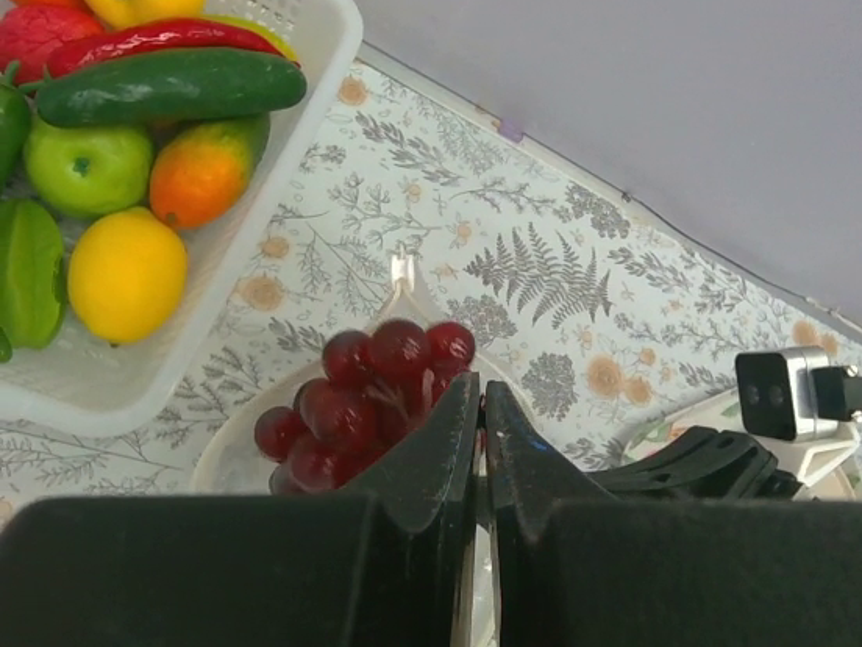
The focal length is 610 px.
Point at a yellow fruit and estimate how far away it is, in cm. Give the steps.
Position in the image: (130, 260)
Edge pixels: (81, 320), (171, 230)
Apparent size = √((171 − 81)² + (320 − 230)²) = 127 px
Real size ≈ 7.8 cm
Distance = focal length × real size / apparent size = 610 × 7.8 / 127 = 37.5 cm
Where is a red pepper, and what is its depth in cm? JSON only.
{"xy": [185, 32], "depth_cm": 40.0}
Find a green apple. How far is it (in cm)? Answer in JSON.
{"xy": [88, 172], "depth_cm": 37.7}
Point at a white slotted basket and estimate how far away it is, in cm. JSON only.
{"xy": [88, 388], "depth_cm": 36.3}
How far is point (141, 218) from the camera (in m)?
0.400
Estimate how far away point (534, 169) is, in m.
0.611
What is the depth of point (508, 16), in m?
0.511
